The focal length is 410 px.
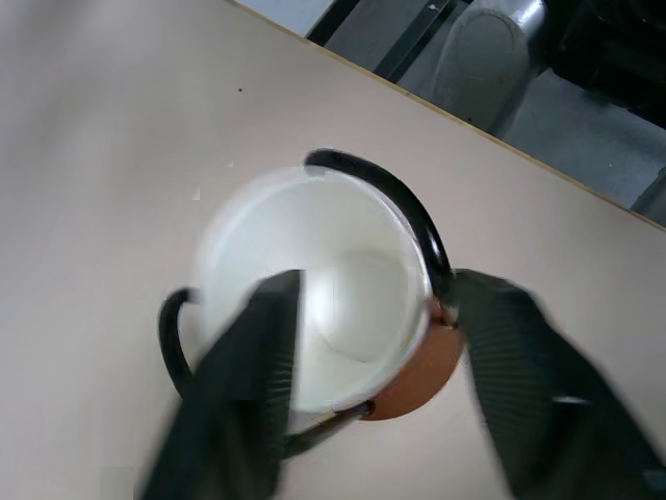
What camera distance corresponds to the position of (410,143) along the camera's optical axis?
24.7 centimetres

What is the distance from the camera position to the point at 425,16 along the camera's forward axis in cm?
97.0

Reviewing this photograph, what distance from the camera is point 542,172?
22.6cm

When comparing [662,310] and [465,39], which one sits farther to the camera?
[465,39]

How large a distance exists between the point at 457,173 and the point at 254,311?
7.43 inches

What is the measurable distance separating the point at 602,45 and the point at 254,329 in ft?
1.365

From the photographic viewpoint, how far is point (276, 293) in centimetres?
8.4

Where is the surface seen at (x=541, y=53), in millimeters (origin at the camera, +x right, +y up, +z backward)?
(193, 184, -375)

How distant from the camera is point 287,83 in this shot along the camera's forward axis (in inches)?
10.92

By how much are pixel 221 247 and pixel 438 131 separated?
0.515 ft

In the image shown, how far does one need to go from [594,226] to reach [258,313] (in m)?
0.205

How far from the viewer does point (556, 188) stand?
22.2 centimetres

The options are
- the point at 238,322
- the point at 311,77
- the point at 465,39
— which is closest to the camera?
the point at 238,322

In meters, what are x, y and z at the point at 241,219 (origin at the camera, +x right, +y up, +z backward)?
(-0.034, 0.012, -0.155)

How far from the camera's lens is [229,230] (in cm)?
15.4

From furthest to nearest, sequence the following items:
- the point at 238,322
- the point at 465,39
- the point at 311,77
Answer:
the point at 465,39, the point at 311,77, the point at 238,322

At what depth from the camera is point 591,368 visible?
0.073 metres

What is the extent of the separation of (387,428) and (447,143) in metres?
0.163

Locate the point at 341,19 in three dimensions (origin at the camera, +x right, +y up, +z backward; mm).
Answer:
(20, 535, -937)

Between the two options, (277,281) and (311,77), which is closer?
(277,281)

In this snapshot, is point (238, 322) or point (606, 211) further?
point (606, 211)

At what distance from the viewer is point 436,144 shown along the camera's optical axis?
0.800 ft

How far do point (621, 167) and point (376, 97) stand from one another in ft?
2.809
